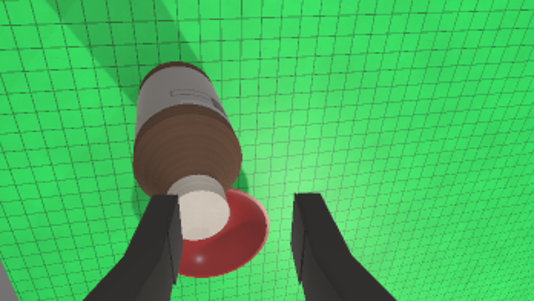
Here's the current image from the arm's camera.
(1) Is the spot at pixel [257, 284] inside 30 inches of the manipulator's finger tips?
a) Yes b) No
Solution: a
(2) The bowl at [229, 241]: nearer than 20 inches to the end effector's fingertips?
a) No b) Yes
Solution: b
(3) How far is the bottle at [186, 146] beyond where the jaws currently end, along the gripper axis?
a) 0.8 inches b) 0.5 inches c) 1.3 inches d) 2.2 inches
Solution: d
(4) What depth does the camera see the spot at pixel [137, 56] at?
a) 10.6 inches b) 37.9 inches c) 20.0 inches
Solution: a
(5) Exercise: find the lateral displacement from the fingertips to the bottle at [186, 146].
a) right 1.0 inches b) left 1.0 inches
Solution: b
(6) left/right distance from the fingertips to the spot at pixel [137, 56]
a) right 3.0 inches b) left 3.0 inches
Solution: b
